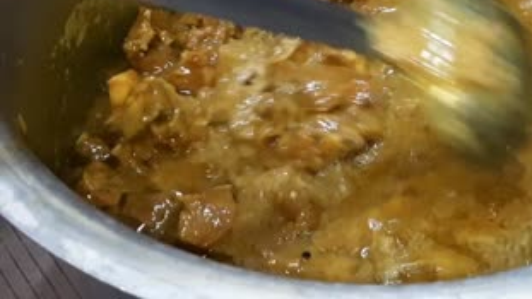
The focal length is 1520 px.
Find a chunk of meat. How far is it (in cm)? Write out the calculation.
Position in the image: (177, 46)
Edges: (125, 41), (218, 50)
Span in pixels = sqrt((218 - 125)^2 + (50 - 41)^2) = 93 px
True span: about 5.8 cm
Depth = focal length * true span / span in pixels = 1520 * 5.8 / 93 = 94.8 cm
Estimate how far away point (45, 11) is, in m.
0.888
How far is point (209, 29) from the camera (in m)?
0.942
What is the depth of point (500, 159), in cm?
86.2
